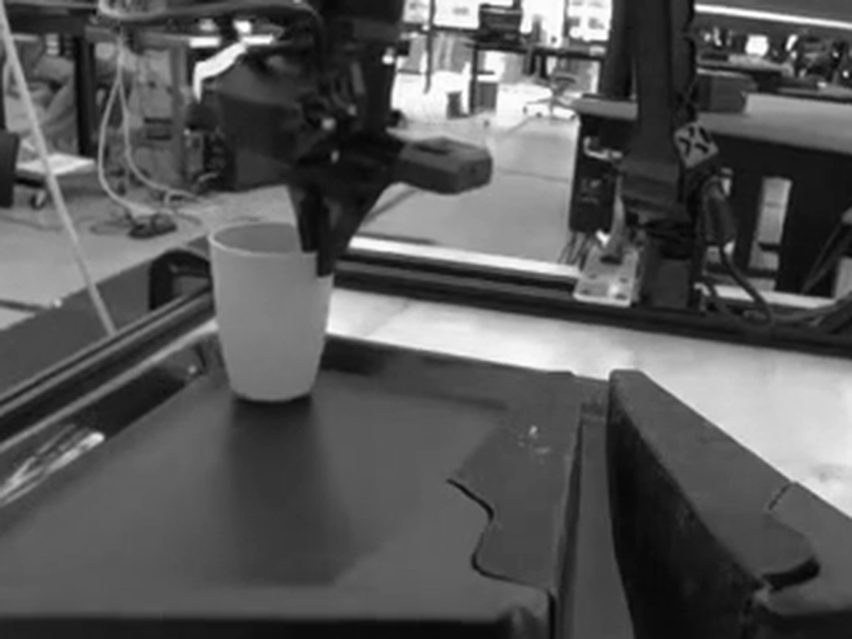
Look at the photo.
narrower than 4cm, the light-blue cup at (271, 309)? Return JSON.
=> {"result": false}
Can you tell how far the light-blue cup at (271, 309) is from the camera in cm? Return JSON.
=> {"result_cm": 52.1}
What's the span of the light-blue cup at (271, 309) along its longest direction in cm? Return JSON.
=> {"result_cm": 12.0}
